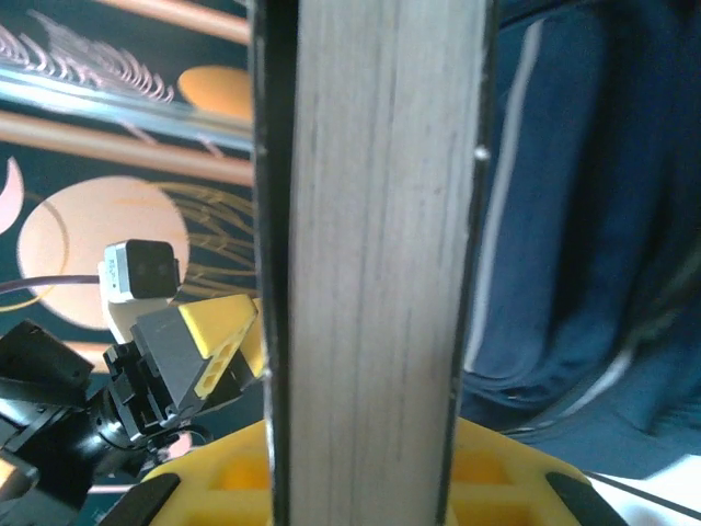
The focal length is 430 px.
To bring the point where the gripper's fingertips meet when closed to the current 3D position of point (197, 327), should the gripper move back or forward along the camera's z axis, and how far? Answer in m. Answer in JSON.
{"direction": "forward", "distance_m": 0.143}

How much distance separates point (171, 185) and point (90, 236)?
0.154 meters

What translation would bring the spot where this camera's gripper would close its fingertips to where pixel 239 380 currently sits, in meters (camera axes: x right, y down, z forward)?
(-0.080, 0.045, 0.211)

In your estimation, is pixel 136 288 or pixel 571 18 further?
pixel 136 288

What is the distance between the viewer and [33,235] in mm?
675

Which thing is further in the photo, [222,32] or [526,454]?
[222,32]

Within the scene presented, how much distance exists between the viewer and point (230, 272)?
76.6 cm

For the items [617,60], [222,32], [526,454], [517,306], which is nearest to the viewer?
[526,454]

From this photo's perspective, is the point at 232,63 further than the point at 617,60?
Yes

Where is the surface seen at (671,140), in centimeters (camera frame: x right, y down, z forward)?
(14.5, -5.7, 19.3)

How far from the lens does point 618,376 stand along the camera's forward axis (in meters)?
0.198

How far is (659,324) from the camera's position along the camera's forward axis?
0.616ft

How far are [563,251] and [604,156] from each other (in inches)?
2.05

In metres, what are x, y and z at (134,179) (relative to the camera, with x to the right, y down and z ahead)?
(-0.368, -0.151, 0.733)

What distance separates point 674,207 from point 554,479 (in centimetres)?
18.4

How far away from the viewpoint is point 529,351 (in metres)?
0.256

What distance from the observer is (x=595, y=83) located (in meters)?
0.220

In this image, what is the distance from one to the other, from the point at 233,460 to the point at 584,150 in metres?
0.227

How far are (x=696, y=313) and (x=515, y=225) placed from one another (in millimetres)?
105

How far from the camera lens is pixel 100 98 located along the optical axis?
0.711 meters

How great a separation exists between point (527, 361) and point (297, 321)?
241 millimetres

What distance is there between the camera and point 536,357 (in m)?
0.253

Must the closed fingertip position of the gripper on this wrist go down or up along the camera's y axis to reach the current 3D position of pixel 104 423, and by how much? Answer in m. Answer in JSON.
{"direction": "down", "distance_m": 0.071}

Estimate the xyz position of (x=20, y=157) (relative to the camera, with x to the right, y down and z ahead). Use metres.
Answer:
(-0.524, -0.175, 0.681)

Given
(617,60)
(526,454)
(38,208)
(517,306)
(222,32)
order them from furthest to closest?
(38,208) > (222,32) > (517,306) > (617,60) > (526,454)

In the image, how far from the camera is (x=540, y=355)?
0.251m

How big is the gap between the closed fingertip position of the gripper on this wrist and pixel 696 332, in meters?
0.166
